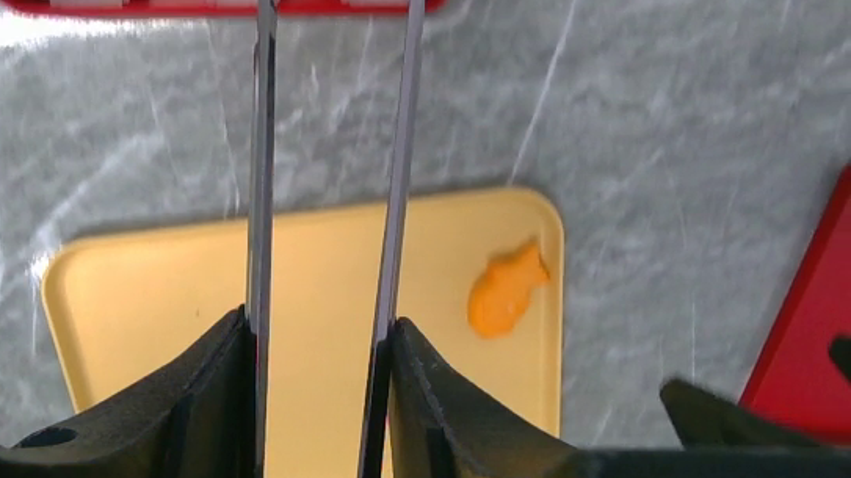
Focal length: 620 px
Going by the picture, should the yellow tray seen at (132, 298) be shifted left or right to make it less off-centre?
Right

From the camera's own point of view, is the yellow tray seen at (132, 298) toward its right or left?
Left

